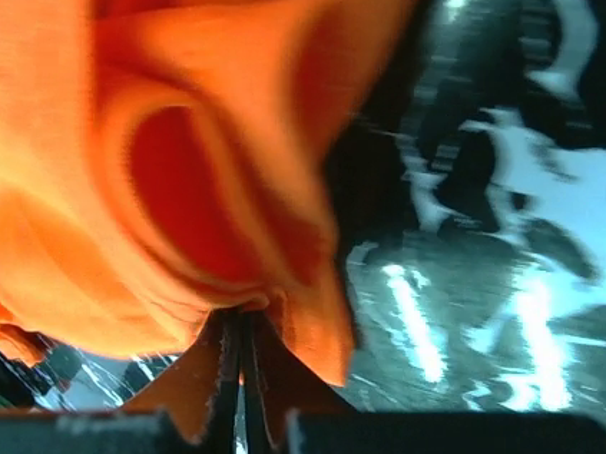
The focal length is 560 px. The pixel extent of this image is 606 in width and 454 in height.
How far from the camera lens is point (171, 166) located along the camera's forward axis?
105mm

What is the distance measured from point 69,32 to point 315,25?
4.5cm

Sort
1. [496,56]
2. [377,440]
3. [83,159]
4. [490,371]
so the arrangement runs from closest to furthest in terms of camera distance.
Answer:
[377,440] → [496,56] → [83,159] → [490,371]

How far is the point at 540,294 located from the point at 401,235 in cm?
2.7

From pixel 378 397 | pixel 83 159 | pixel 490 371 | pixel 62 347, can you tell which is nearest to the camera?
pixel 83 159

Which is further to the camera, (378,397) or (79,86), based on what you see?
(378,397)

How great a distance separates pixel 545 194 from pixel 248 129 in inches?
1.88

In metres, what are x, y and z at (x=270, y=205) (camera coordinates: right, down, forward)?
(-0.007, -0.004, 0.109)

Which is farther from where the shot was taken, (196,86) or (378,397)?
(378,397)

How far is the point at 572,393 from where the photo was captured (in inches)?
4.57

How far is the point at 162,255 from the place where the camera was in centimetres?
11.2

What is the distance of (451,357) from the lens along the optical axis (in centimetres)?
13.0

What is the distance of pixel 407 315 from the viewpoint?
0.129 meters

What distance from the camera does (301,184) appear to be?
0.102m

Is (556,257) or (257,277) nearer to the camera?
(556,257)

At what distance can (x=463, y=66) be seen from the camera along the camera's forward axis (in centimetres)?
8.3

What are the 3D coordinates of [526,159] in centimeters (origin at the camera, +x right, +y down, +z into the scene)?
(3.3, -1.0, 8.7)

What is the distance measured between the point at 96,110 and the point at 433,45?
0.058 metres

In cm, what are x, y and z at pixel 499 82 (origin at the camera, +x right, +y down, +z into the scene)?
(2.7, -2.0, 8.1)

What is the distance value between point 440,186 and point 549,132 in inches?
0.83

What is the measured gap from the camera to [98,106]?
99 mm

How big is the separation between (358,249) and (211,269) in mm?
32

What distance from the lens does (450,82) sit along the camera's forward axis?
0.280 ft
